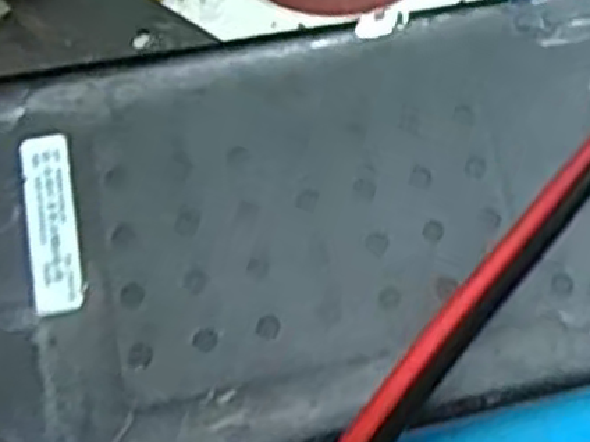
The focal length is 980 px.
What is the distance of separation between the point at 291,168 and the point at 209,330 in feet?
0.098

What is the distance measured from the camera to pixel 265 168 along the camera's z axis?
0.172 metres

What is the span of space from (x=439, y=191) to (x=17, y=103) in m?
0.072

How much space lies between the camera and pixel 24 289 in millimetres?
169

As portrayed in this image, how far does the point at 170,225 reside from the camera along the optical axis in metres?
0.171

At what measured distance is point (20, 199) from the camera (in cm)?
17.2

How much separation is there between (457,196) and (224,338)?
0.148 feet

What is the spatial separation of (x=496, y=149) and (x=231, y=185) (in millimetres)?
46

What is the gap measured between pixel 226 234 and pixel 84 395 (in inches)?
1.28

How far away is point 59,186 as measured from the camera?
0.575ft

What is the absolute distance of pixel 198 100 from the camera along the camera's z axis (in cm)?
17.6

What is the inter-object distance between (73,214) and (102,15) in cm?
4.8

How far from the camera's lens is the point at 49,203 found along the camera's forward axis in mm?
173

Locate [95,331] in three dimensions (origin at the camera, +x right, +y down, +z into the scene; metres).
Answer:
(-0.031, 0.017, 0.168)

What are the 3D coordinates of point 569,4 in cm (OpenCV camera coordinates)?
(5.1, -4.1, 17.8)

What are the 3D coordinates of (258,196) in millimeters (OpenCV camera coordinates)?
(-6, -4, 171)

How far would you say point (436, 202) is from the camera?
6.67 inches

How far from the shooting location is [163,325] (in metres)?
0.167
